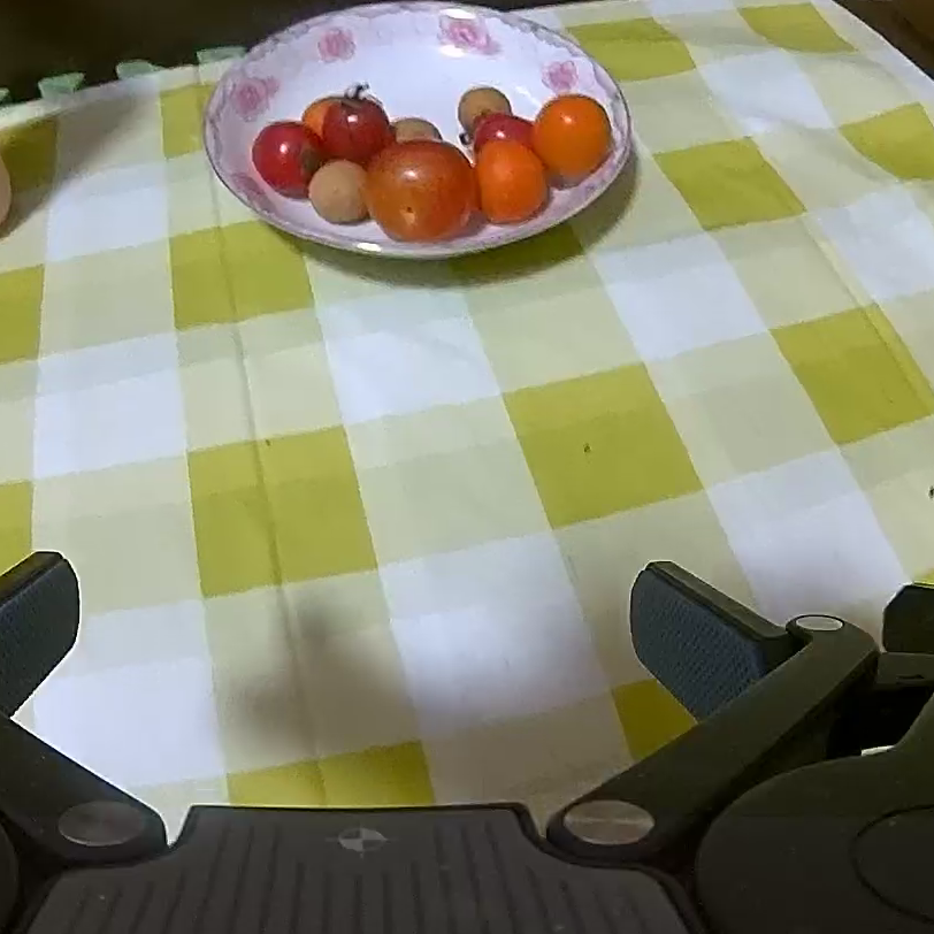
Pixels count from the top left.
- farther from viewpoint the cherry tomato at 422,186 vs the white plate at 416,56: the white plate
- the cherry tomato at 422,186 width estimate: 42 mm
